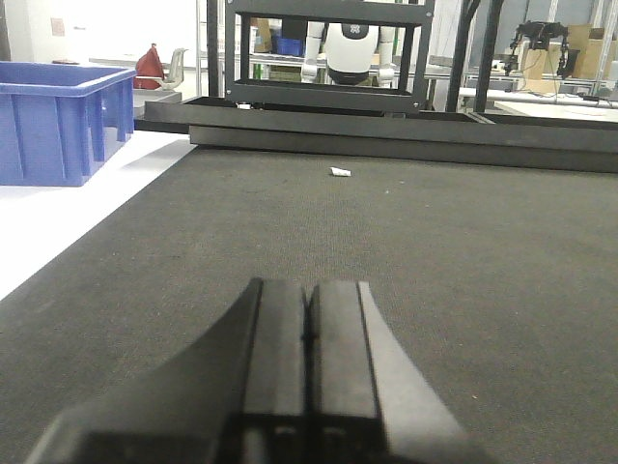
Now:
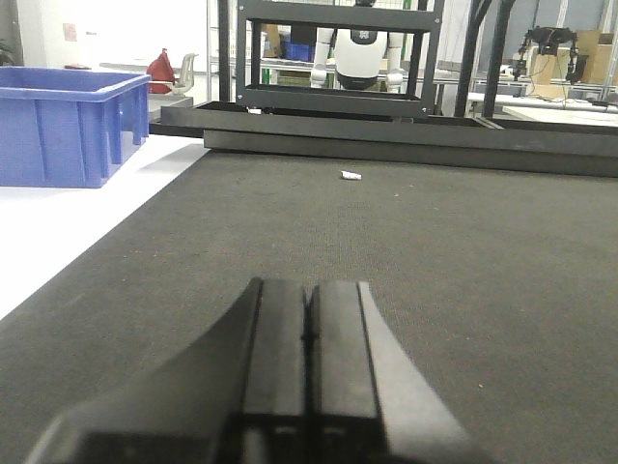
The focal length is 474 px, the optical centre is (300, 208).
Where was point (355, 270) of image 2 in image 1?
[344, 271]
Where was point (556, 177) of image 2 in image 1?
[549, 173]
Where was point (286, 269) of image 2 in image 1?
[271, 271]
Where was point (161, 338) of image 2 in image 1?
[135, 349]
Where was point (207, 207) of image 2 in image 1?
[190, 206]
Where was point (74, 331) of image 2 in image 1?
[42, 341]
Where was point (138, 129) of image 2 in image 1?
[122, 125]
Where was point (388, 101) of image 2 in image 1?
[380, 97]
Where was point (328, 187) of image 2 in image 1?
[317, 184]
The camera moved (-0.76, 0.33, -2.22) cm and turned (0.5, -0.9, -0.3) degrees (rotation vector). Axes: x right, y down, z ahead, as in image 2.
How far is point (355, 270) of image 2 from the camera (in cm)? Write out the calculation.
Same point in image 1: (344, 271)
Lens distortion: small
Corrected for the turn = (344, 271) rotated by (-0.5, 0.9, 0.3) degrees = (351, 276)
Shift in y = 276 - 270 = 6 px, too small to triangulate
Depth ≈ 49.4 cm
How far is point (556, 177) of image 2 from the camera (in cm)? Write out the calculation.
Same point in image 1: (549, 173)
Lens distortion: small
Corrected for the turn = (549, 173) rotated by (-0.5, 0.9, 0.3) degrees = (559, 178)
Shift in x = 559 - 556 = 3 px, too small to triangulate
Depth ≈ 92.3 cm
